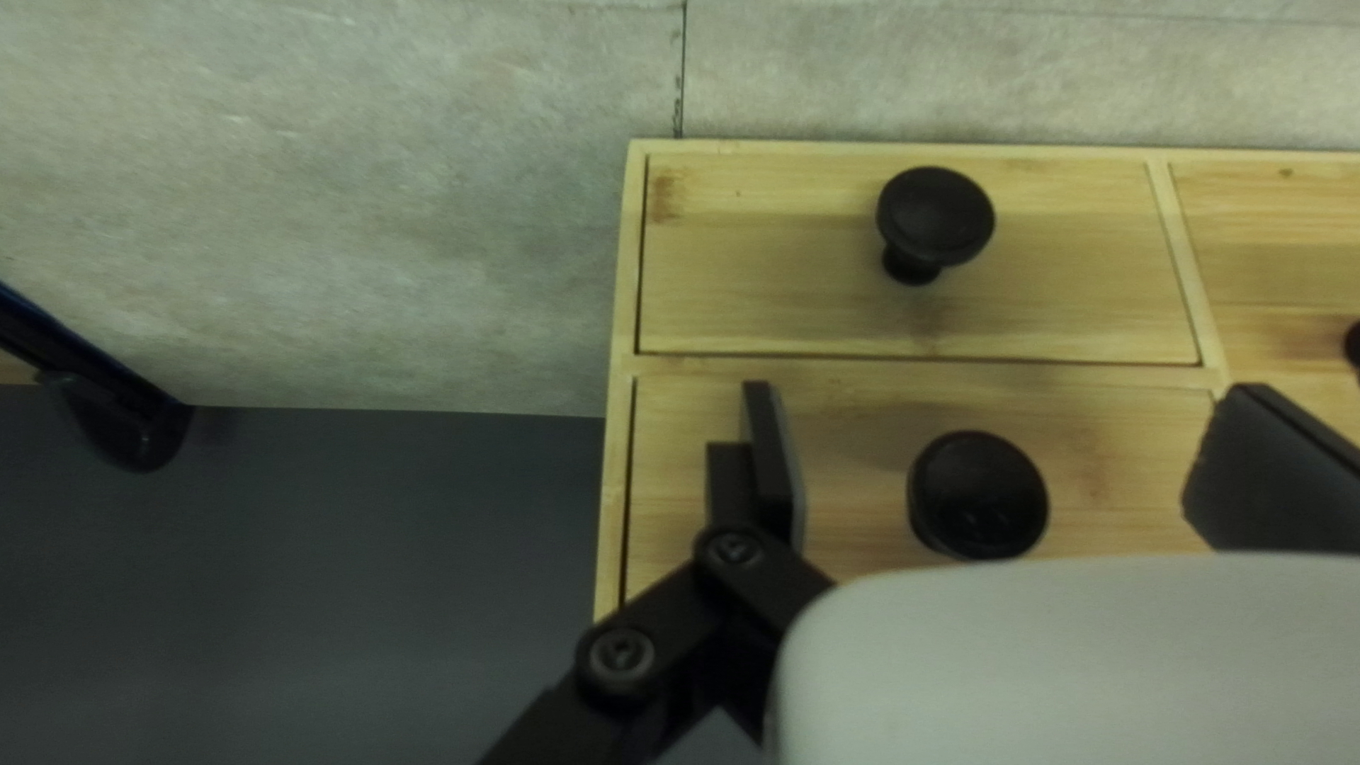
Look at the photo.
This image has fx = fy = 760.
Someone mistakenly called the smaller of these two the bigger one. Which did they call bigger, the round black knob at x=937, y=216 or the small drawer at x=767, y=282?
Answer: the round black knob
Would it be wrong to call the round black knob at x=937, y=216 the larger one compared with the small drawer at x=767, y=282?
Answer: yes
